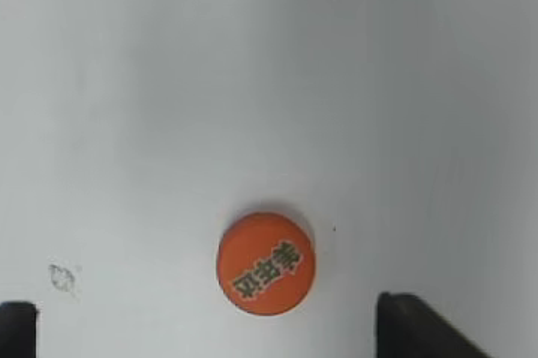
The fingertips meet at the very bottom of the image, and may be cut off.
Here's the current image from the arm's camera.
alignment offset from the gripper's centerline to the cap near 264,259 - 1.8 centimetres right; 3.1 centimetres down
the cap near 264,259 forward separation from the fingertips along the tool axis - 8.7 centimetres
